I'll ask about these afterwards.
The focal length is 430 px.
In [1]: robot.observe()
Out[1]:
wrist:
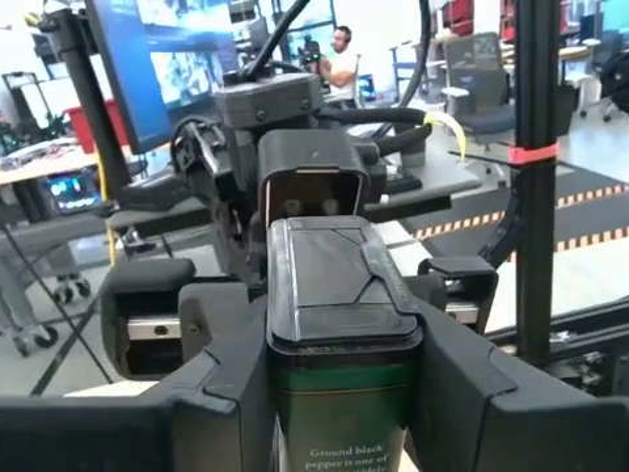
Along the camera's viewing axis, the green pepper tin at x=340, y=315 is 8.5 cm out.
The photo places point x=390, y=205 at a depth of 89.6 cm.
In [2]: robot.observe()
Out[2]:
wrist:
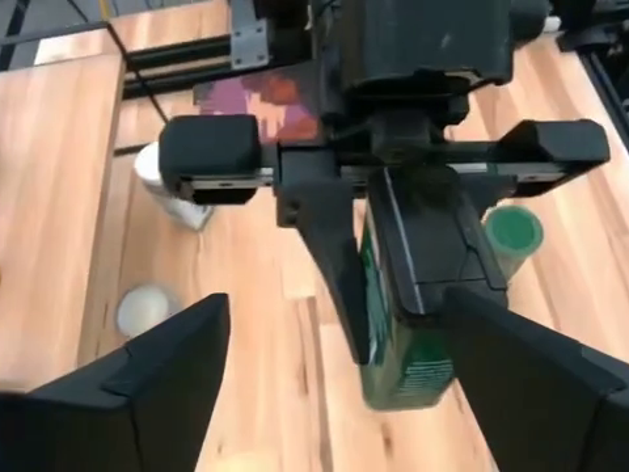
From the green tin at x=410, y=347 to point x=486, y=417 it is 3.5 cm.
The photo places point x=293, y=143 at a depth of 17.1 cm.
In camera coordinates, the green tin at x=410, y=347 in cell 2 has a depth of 12.1 cm.
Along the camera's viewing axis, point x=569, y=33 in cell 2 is 55.6 cm out.
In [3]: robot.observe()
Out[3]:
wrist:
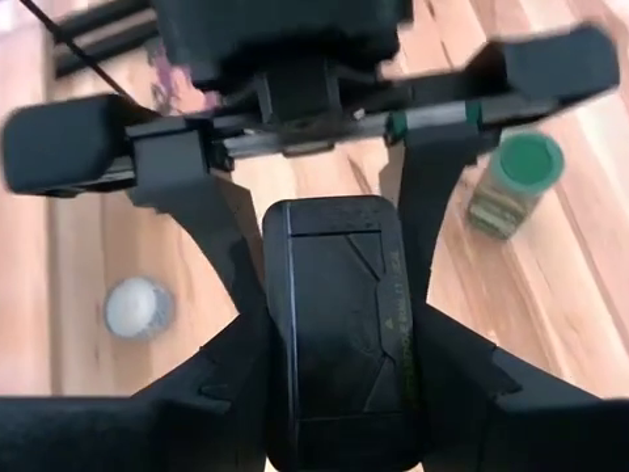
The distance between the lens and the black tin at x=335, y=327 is 8.5 cm.
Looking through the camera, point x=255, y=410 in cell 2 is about 39.3 cm away.
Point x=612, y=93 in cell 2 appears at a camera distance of 51.6 cm.
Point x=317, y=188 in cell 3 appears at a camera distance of 41.8 cm.
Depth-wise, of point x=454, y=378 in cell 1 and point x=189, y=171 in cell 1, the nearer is point x=454, y=378 in cell 1.
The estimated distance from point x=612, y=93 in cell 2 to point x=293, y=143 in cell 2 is 51.9 cm.
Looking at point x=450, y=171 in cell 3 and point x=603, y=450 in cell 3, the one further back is point x=450, y=171 in cell 3.
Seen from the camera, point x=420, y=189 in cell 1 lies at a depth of 91.1 cm.
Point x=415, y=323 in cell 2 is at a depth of 11.3 cm.
